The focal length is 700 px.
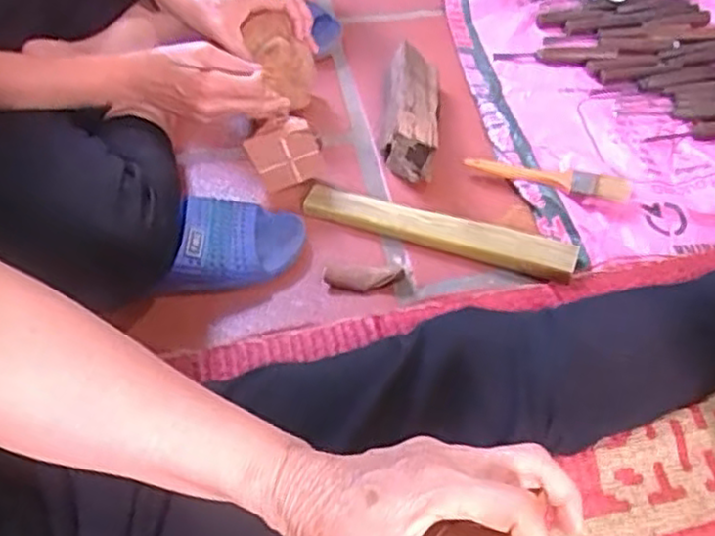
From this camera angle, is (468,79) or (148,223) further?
(468,79)

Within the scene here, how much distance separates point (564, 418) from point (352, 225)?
0.32 m

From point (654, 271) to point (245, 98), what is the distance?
16.81 inches

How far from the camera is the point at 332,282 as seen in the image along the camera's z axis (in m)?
0.68

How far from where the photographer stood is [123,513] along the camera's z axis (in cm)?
42.1

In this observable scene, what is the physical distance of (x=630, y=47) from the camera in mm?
887

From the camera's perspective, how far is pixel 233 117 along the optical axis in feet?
2.63

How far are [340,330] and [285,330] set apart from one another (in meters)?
0.05

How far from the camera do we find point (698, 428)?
21.37 inches

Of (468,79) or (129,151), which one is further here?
(468,79)

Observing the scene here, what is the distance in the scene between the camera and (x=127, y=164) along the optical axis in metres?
0.62

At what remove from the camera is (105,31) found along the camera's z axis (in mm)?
818

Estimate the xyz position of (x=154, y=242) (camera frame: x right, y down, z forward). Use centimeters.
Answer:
(-16.2, -2.1, 59.7)

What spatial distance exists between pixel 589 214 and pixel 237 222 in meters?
0.35

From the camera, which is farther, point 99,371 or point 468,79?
point 468,79

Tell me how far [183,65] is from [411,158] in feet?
0.78

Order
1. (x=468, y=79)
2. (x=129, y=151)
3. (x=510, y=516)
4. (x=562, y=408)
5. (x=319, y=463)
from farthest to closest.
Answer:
(x=468, y=79) → (x=129, y=151) → (x=562, y=408) → (x=319, y=463) → (x=510, y=516)

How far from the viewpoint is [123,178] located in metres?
0.61

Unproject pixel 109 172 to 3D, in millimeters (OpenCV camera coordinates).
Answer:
(-202, -79, 612)

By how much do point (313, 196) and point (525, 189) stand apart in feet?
0.73

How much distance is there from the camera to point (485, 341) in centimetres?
49.0

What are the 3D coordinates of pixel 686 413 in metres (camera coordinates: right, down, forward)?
(0.270, 0.119, 0.548)

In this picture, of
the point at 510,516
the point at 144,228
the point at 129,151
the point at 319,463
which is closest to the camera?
the point at 510,516
